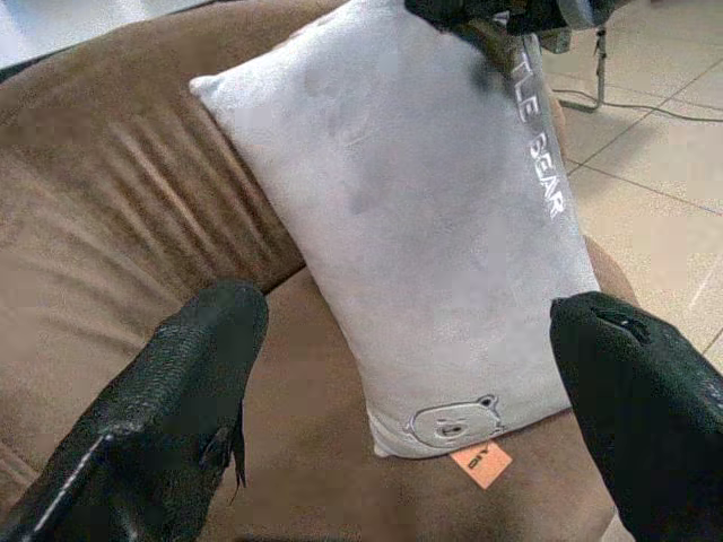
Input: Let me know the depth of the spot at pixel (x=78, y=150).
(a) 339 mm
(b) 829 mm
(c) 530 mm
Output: (c)
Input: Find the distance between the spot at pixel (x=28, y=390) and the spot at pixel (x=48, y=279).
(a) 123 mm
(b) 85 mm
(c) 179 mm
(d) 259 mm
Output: (a)
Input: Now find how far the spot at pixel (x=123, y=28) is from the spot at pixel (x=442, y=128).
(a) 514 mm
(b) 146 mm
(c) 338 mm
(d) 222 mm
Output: (a)
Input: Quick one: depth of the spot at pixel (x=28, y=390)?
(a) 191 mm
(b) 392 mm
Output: (b)
